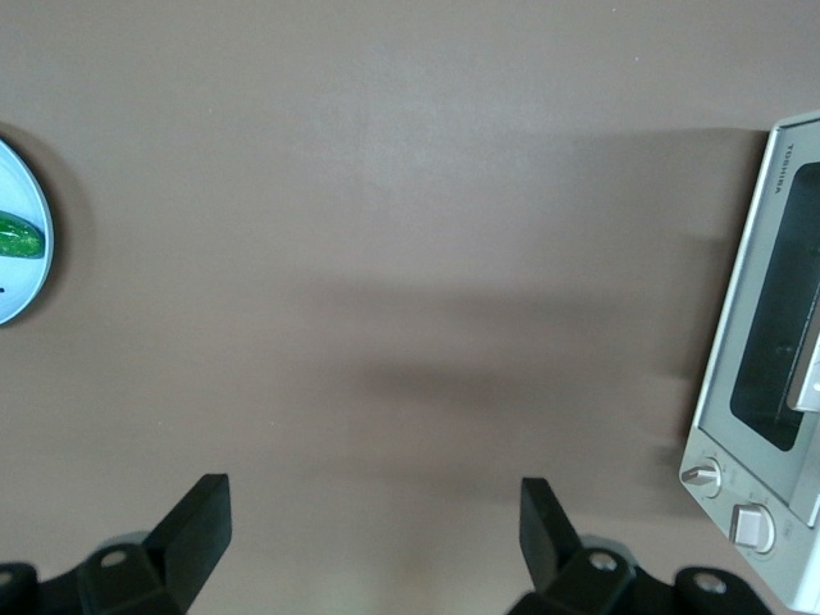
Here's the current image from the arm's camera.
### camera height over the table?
The camera is at 512 millimetres.

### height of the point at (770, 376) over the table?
Its height is 74 millimetres.

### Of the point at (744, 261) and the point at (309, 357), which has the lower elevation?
It's the point at (309, 357).

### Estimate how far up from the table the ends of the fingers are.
The drop is 372 millimetres.

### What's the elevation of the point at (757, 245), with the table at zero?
It's 45 millimetres up.

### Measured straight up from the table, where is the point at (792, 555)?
Its height is 185 millimetres.

